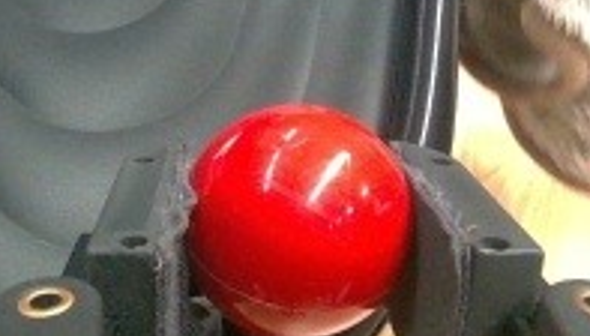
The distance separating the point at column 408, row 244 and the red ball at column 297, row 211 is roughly 1.8cm.
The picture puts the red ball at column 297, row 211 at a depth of 8.5cm.
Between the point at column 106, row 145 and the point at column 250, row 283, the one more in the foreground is the point at column 250, row 283.
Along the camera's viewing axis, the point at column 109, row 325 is 7.2cm out.
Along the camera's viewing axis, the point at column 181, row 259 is 8.4cm out.
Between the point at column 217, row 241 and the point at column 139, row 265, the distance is 1.6cm.
